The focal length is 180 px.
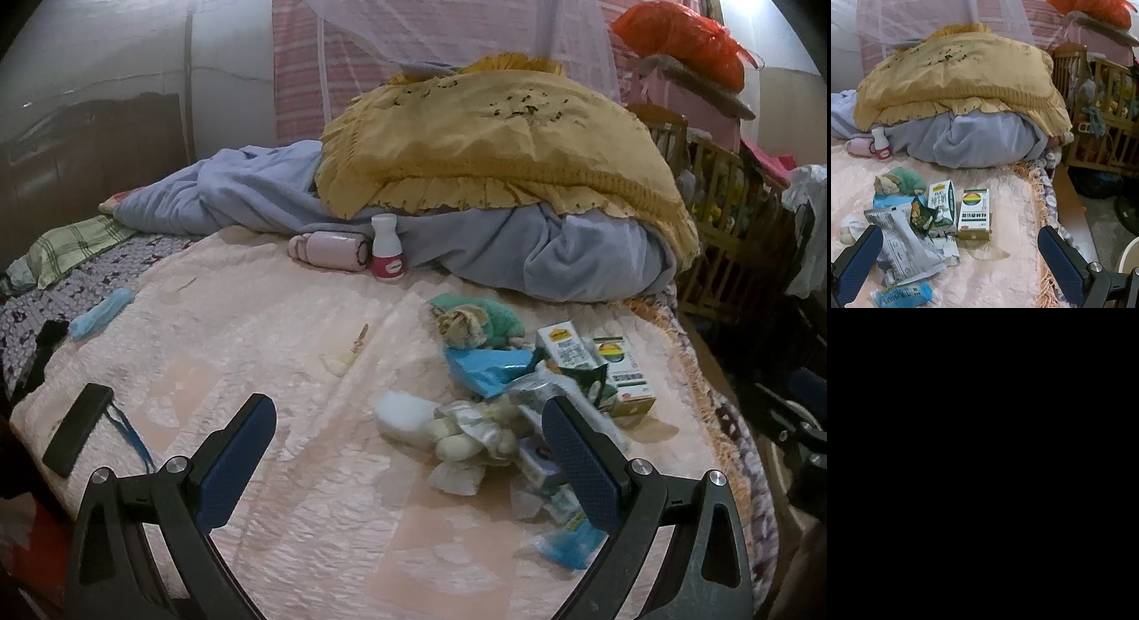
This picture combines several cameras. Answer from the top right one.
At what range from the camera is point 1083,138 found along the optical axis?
914 mm

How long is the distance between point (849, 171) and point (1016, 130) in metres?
0.50

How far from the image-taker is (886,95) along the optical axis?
466mm

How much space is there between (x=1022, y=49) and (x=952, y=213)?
0.49 meters

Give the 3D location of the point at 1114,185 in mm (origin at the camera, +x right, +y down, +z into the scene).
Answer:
(838, 165, 956)

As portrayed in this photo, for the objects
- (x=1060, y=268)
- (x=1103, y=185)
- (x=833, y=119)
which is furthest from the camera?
(x=1103, y=185)

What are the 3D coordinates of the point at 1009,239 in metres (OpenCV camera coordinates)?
(0.043, 0.137, 0.277)

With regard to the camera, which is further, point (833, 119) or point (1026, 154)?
point (833, 119)

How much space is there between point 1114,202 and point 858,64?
245.9 cm

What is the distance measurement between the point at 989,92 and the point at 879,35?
0.48 meters

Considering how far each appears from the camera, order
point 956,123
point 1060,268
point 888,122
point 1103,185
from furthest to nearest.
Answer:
1. point 1103,185
2. point 888,122
3. point 956,123
4. point 1060,268

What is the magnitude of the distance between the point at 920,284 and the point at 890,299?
4.6 cm

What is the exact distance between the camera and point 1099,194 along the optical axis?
3.262ft

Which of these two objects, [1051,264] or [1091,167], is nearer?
[1051,264]

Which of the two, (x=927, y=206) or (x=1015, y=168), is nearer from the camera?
(x=927, y=206)

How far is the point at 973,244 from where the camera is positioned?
0.27 meters

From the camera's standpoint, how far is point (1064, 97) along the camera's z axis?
1.05 metres

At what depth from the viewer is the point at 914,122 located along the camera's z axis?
0.46m

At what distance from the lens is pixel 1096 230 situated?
32.03 inches

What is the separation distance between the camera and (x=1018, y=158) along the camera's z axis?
430 mm

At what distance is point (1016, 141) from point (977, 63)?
0.22 metres

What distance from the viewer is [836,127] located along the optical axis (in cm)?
58.1

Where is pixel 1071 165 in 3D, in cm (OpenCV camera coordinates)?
(50.4, 5.0, 98.7)
